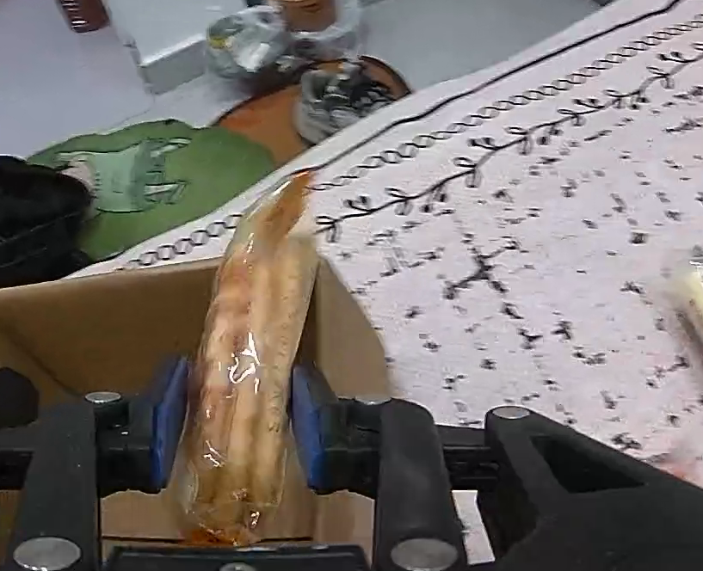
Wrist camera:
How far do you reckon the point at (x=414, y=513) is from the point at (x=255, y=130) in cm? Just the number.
107.6
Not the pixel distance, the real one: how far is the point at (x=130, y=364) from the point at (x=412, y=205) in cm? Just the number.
16.2
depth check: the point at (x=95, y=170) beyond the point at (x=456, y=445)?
Yes
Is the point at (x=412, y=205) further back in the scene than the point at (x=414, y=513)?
Yes
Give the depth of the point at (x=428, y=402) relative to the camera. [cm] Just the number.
27.7
